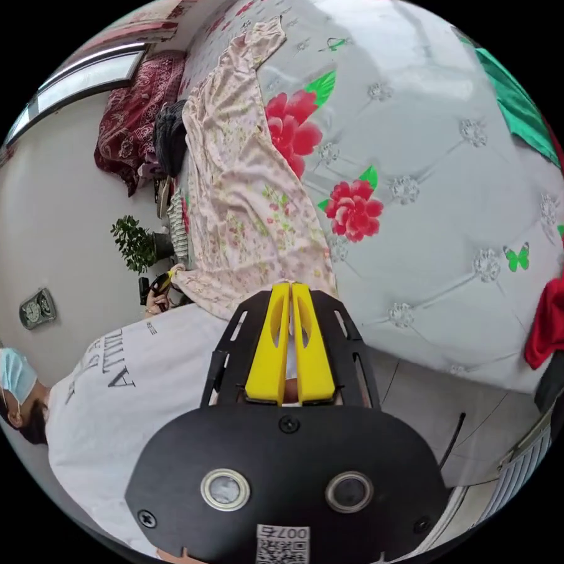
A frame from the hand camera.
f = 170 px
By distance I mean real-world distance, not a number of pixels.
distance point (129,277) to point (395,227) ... 169.2 cm
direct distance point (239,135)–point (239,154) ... 5.6 cm
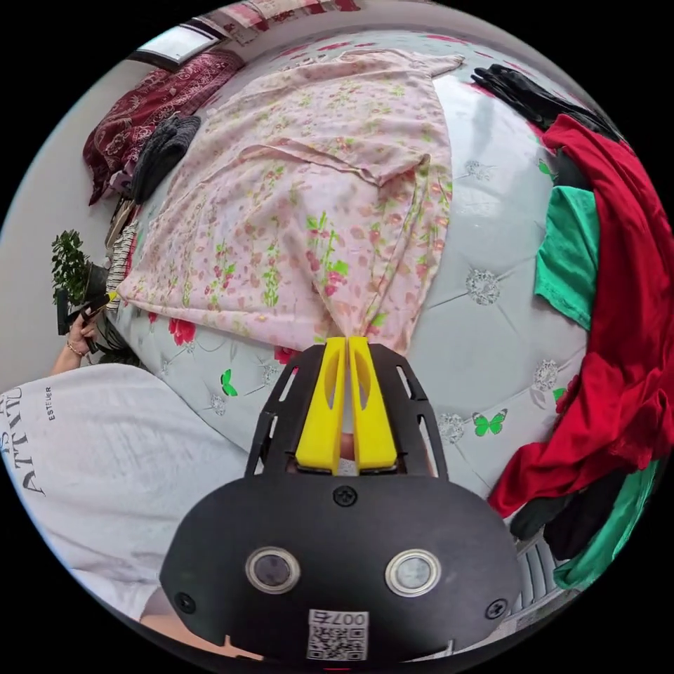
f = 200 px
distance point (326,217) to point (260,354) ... 15.5 cm
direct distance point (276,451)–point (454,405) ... 14.9 cm
